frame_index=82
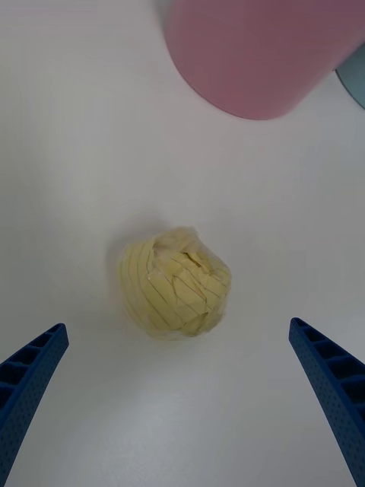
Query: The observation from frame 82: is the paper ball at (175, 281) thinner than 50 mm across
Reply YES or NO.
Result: NO
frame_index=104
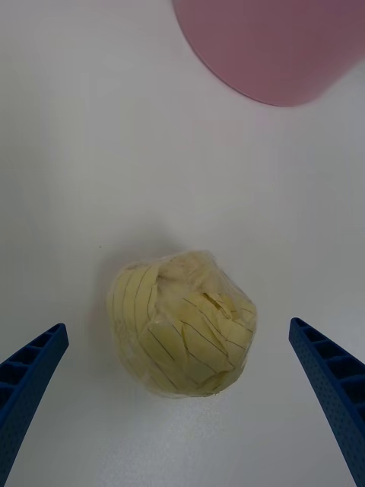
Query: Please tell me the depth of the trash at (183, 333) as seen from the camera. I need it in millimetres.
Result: 109
